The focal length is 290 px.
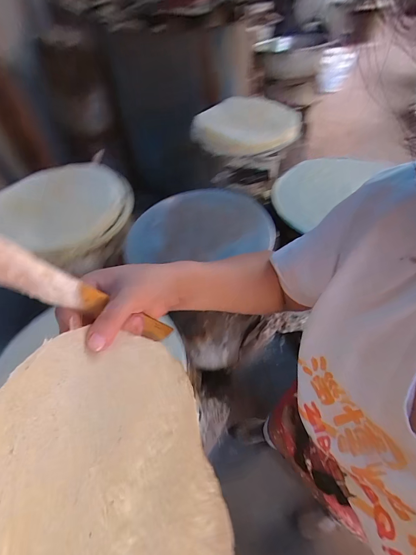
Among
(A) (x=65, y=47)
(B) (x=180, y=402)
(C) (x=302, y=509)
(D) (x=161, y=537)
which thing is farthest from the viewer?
(A) (x=65, y=47)

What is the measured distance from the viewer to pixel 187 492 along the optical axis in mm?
324

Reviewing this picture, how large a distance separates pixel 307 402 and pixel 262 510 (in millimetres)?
1090

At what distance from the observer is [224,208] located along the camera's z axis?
838mm

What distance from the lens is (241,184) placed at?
1.280 metres

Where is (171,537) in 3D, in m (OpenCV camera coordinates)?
(-0.035, 0.249, 0.279)

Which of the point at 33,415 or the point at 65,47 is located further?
the point at 65,47

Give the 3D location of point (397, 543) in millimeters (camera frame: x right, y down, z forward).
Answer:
(155, 218, 239)

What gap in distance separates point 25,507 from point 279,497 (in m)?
1.259

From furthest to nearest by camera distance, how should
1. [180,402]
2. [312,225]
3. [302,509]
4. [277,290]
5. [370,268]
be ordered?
[302,509]
[312,225]
[277,290]
[180,402]
[370,268]

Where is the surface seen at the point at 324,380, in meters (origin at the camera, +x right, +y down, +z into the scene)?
(0.123, 0.109, 0.307)

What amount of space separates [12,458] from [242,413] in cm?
130.9

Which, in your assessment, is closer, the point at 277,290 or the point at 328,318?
the point at 328,318

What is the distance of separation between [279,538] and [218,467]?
0.312 metres

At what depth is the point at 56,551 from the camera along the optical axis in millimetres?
175

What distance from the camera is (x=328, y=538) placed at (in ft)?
3.457

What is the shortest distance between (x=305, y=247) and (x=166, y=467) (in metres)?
0.277

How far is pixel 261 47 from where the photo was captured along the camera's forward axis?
198.2 cm

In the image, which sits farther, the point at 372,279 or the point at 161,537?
the point at 161,537

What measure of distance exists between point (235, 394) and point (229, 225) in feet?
2.933

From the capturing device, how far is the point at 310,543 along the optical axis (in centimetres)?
105.2

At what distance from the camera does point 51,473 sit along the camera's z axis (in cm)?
18.3

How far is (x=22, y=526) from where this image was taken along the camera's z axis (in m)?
0.159
